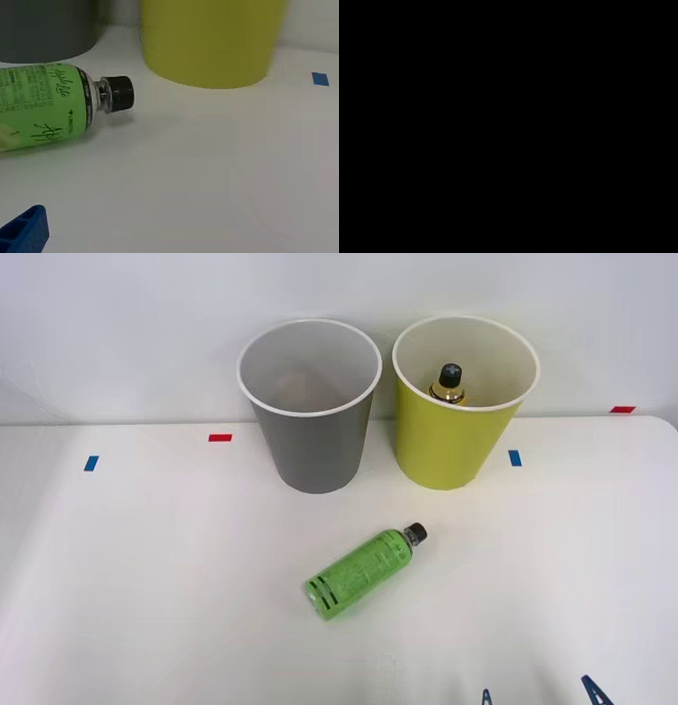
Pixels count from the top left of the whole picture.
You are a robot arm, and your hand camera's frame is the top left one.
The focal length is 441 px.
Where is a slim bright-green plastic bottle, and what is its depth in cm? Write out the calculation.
Location: (22, 110)
Edges: (32, 65), (41, 145)
Apparent span = sqrt((41 - 32)^2 + (145 - 65)^2) = 81 px
Real span: about 6.4 cm
Depth = focal length * real span / apparent span = 441 * 6.4 / 81 = 34.8 cm
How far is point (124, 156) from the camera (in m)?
0.360
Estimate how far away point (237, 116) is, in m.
0.444
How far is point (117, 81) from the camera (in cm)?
37.9
